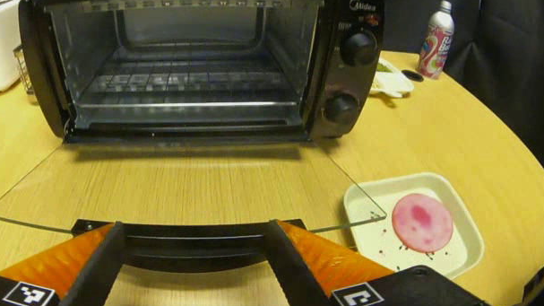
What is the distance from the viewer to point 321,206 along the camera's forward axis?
24.7 cm

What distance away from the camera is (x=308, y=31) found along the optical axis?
230 millimetres

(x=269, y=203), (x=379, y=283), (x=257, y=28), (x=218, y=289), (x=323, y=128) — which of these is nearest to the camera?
(x=379, y=283)

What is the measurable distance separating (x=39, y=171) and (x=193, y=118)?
0.17 meters

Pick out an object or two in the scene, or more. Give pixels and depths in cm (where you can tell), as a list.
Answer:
- white tray [456,247]
- black electric oven [206,54]: 37.1 cm

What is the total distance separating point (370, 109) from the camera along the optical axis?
1.246 feet

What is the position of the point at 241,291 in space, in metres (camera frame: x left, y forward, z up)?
(0.015, 0.182, -0.112)

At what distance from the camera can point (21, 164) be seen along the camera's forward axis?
214 millimetres

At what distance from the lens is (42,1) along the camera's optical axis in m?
0.14

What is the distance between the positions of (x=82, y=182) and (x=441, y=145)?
419 millimetres

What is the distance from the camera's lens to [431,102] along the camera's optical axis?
0.42 m

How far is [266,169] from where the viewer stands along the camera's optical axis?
0.894 feet

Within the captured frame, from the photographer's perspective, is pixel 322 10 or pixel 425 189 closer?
pixel 322 10

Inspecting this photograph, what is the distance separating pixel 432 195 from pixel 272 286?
193 mm

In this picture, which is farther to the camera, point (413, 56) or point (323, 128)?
point (413, 56)

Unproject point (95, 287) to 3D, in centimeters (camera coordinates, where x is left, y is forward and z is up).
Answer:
(6.4, 8.7, -6.5)

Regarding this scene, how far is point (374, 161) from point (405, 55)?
0.44 meters

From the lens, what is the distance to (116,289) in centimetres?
16.2
